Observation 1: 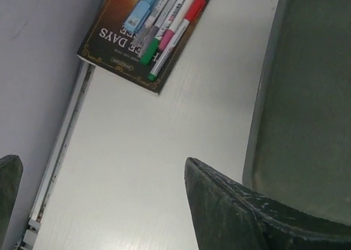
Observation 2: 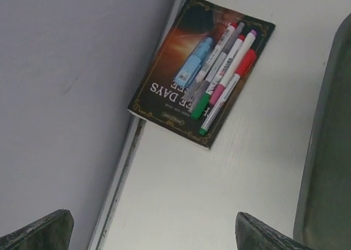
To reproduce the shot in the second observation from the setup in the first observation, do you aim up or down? up
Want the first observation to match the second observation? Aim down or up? up
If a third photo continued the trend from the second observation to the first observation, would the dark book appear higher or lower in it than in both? higher
